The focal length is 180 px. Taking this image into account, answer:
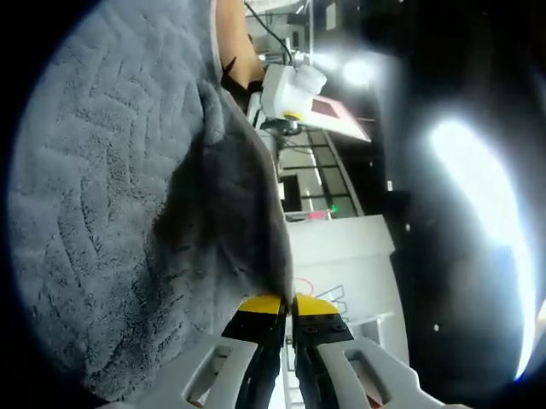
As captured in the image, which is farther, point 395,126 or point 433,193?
point 433,193

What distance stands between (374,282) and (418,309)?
89.6cm

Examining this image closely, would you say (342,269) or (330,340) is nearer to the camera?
(330,340)

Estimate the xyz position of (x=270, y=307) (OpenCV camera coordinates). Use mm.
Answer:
(-8, 53, 90)

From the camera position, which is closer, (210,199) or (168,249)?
(168,249)

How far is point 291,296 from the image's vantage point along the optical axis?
0.10 meters

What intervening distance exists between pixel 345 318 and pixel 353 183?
295.2 cm

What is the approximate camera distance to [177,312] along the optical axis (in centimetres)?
8.6

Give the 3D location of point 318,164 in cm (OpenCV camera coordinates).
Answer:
(92.7, -125.8, 462.6)

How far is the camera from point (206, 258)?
0.421 ft

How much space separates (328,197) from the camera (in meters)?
4.01

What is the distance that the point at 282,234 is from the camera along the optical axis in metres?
0.11

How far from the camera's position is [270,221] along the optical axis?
114 mm

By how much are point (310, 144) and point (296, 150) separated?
514 mm

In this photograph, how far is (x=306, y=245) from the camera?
8.742 ft

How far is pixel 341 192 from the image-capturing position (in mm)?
4054

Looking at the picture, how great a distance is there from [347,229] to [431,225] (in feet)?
4.43

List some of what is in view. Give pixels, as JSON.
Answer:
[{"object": "towel", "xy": [111, 187]}]
